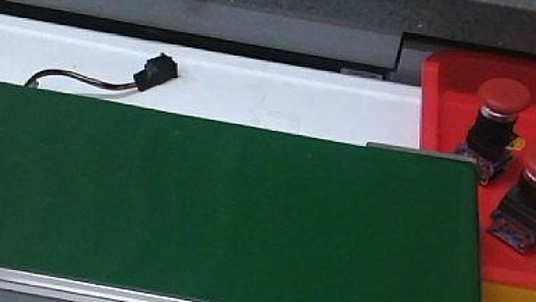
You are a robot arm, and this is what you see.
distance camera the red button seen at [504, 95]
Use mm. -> 497
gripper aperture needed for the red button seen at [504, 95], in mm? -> 35
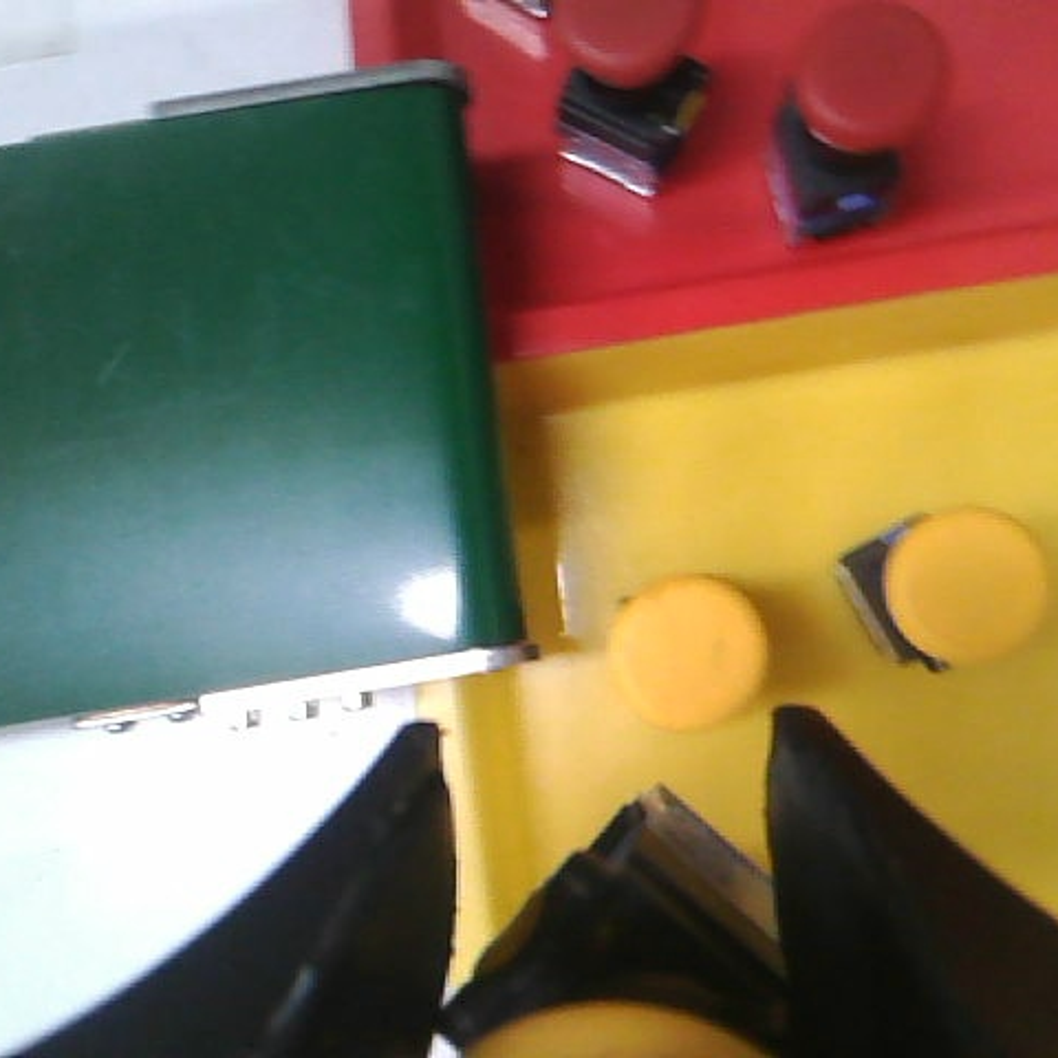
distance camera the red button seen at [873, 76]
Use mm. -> 268
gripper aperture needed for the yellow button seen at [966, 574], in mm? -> 38
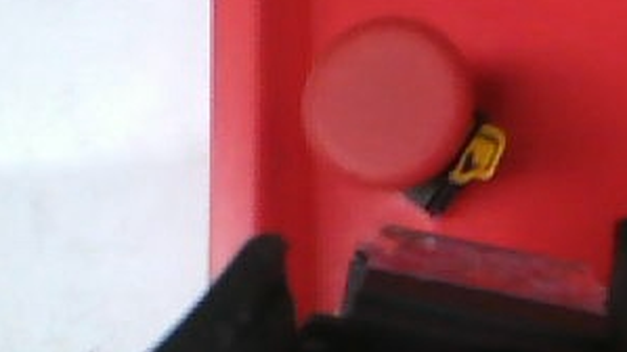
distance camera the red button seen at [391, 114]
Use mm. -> 229
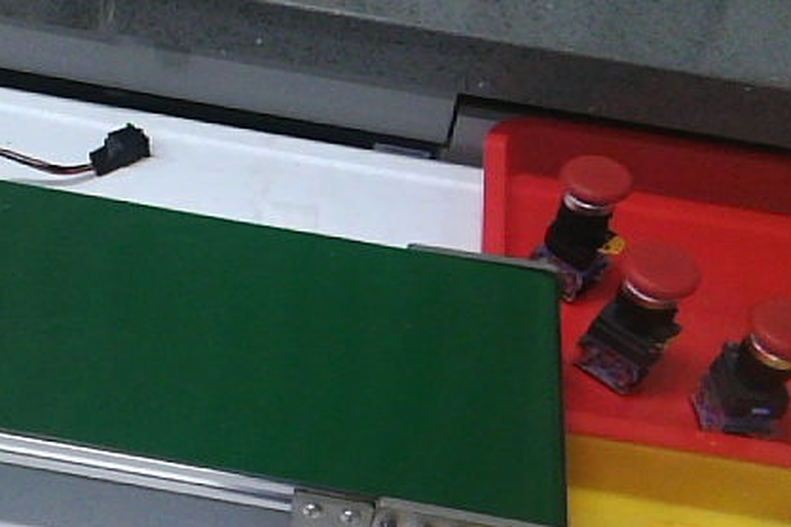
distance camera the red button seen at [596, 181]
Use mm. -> 496
